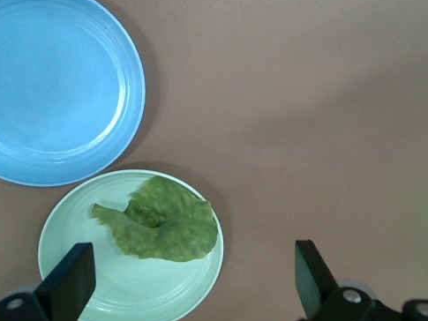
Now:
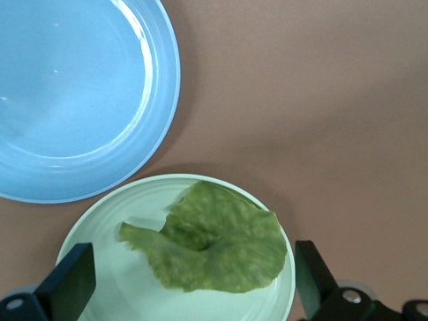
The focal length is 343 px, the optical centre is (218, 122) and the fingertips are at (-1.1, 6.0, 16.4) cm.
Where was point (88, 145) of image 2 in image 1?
[73, 143]
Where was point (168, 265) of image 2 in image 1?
[128, 237]
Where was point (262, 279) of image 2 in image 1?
[199, 252]
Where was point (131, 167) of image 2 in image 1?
[104, 162]
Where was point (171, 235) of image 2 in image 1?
[131, 215]
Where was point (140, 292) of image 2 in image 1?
[105, 257]
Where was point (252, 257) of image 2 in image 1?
[193, 235]
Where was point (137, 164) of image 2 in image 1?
[109, 160]
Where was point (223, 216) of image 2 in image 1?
[172, 203]
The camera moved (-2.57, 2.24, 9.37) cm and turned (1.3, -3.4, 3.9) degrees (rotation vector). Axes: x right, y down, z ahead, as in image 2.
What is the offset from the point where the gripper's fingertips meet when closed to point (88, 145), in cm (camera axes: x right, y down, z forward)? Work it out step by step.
In image 1: (73, 143)
Lens distortion: small, but the parallax is too slight for a reliable depth
Depth: about 27.4 cm
Right of the camera = (x - centre x) * depth / focal length = (88 - 218) * 27.4 / 343 = -10.4 cm
Down from the camera = (y - centre y) * depth / focal length = (145 - 122) * 27.4 / 343 = 1.8 cm
Offset = (right, down, depth) - fingertips = (-10.4, 1.8, 27.4) - (-1.1, 6.0, 16.4) = (-9.3, -4.2, 11.0) cm
Between the fingers? no
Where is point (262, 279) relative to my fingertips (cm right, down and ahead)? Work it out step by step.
In image 1: (199, 252)
Lens distortion: small
With the camera's turn undone = (199, 252) rotated by (-1.3, 3.4, -3.9) degrees = (229, 261)
Disparity in x = 229 - 262 = -33 px
Pixels from centre = 229 - 218 = 11 px
Depth = (focal length * move right - pixels from centre * move ahead) / disparity = (343 * (-2.57) - 11 * 9.37) / (-33) = (-881.51 - 103.07) / (-33) = -984.58 / (-33) = 29.8 cm
Right of the camera: about 3.9 cm
Down from the camera: about 13.8 cm
Offset = (right, down, depth) - fingertips = (3.9, 13.8, 29.8) - (-1.1, 6.0, 16.4) = (5.0, 7.8, 13.4) cm
Between the fingers? no
